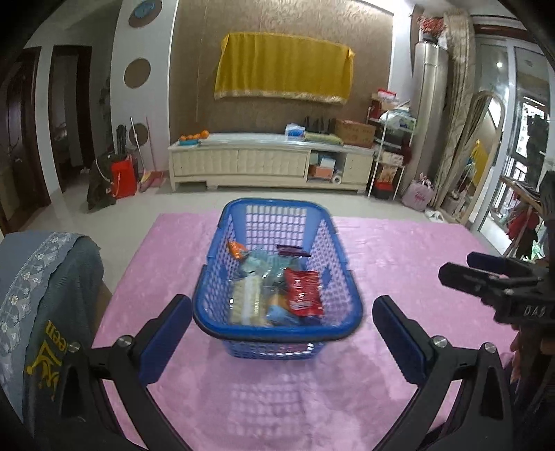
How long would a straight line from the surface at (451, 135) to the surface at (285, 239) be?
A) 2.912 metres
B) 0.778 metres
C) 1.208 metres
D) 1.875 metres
D) 1.875 metres
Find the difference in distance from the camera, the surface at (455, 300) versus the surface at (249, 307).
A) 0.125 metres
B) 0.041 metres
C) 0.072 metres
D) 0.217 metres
C) 0.072 metres
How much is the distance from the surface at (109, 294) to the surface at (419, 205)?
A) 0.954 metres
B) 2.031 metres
B) 2.031 metres
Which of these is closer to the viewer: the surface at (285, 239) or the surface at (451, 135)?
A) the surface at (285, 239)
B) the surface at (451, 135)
A) the surface at (285, 239)
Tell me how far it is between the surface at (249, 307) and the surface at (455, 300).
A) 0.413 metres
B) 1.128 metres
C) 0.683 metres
A) 0.413 metres
